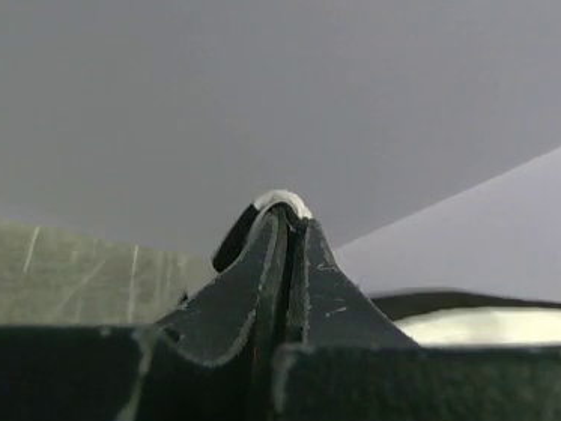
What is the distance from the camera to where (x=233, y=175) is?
2.326 ft

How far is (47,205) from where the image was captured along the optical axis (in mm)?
666

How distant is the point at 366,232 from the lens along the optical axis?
1.015m

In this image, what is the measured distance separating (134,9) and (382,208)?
1.923 ft

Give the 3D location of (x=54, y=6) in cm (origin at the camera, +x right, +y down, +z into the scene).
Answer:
(-15.9, -14.4, 41.5)

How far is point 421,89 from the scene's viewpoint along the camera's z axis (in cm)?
63.2

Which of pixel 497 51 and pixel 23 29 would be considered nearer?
pixel 23 29

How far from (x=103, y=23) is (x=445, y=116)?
1.396ft

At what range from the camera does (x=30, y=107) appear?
509mm

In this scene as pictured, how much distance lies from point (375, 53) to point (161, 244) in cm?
43.7

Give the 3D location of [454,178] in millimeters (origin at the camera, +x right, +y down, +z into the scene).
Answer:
(269, -50, 892)

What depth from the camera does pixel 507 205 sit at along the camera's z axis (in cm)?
89.7

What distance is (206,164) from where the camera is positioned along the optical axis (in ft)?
2.202

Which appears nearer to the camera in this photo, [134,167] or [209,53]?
[209,53]

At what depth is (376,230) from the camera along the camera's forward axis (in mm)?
1012

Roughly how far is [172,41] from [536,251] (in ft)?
2.100

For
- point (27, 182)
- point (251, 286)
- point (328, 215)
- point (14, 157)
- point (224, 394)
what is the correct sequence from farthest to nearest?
1. point (328, 215)
2. point (27, 182)
3. point (14, 157)
4. point (251, 286)
5. point (224, 394)

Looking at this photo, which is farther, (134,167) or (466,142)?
(466,142)

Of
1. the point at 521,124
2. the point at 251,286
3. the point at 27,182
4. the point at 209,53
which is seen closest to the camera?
the point at 251,286

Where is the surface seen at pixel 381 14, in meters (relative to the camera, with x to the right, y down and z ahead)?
(0.089, -0.173, 0.502)

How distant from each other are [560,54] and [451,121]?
14.7 cm

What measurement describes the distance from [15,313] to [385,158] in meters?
0.464

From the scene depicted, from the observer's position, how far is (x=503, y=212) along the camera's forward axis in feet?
2.948
